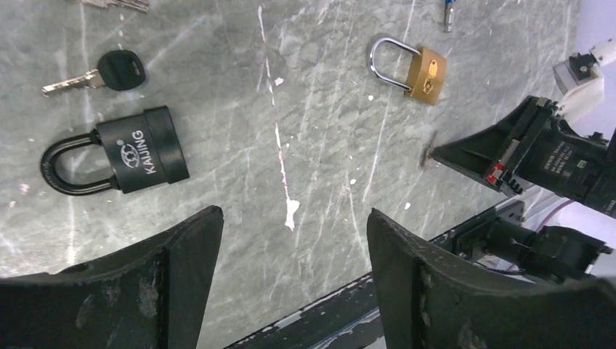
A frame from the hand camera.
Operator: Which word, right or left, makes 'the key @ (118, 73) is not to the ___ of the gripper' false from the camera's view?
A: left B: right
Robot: A
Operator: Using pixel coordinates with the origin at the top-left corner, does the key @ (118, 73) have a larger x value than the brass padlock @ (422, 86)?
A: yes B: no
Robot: B
